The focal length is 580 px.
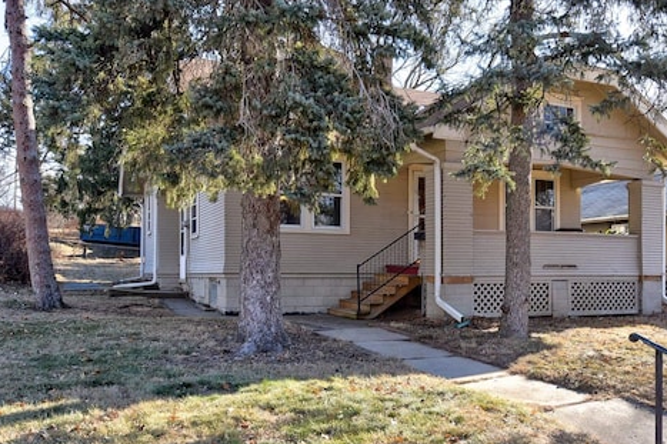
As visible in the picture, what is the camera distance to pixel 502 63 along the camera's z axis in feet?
24.2

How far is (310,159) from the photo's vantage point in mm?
6162

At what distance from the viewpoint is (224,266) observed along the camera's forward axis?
11.7 meters

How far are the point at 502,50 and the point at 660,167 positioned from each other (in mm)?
4241

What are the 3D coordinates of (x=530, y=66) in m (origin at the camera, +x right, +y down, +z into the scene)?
(2.47, -1.95, 7.18)

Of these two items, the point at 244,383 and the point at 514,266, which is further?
the point at 514,266

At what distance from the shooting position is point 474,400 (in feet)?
17.5

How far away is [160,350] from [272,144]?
3.02m

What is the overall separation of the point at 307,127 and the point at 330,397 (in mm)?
2749

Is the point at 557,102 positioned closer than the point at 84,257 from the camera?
Yes

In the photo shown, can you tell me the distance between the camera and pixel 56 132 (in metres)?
6.94

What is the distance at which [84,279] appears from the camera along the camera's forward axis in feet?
73.3

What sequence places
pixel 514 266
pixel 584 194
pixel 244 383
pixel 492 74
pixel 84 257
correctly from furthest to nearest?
1. pixel 84 257
2. pixel 584 194
3. pixel 514 266
4. pixel 492 74
5. pixel 244 383

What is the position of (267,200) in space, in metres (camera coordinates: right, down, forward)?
(-0.81, -0.26, 7.21)

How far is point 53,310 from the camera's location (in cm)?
1133

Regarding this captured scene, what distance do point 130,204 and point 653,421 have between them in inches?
953

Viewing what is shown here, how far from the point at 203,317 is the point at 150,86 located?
5048 millimetres

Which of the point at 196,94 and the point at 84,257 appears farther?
the point at 84,257

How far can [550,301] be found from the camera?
39.6 feet

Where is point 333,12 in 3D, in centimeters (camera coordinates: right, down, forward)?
(0, -254, 706)

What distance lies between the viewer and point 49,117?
257 inches

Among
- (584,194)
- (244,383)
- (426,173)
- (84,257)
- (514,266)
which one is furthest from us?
(84,257)

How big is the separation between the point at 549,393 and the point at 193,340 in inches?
181
